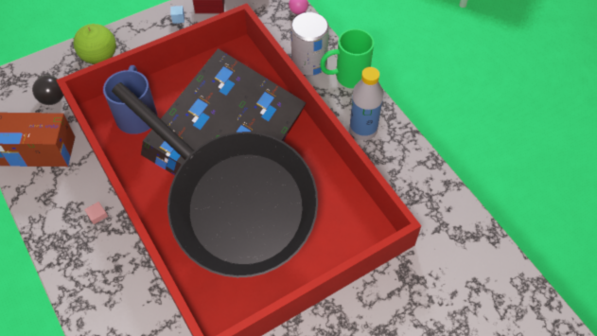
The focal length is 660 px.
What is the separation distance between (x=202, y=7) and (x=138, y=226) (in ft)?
1.845

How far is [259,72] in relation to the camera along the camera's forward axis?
4.435 ft

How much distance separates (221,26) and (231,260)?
52.2cm

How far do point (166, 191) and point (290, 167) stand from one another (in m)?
0.251

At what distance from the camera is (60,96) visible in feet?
4.221

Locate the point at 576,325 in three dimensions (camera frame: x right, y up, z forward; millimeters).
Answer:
(459, -259, 1062)

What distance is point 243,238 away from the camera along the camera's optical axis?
3.549 ft

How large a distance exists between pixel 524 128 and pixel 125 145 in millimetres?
1553

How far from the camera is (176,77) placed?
134.5 centimetres

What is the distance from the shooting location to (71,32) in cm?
256.1

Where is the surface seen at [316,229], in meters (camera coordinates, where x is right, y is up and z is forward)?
(0.032, -0.108, 1.157)

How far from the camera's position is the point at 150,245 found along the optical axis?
1.064 meters

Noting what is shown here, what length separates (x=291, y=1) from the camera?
141.5cm

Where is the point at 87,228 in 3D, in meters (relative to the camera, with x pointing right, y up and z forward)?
(-0.366, -0.105, 1.165)

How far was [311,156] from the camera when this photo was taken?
1240 mm

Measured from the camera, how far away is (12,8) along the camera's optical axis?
2.631m

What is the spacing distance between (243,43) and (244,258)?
522mm

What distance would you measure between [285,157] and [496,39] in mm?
1723
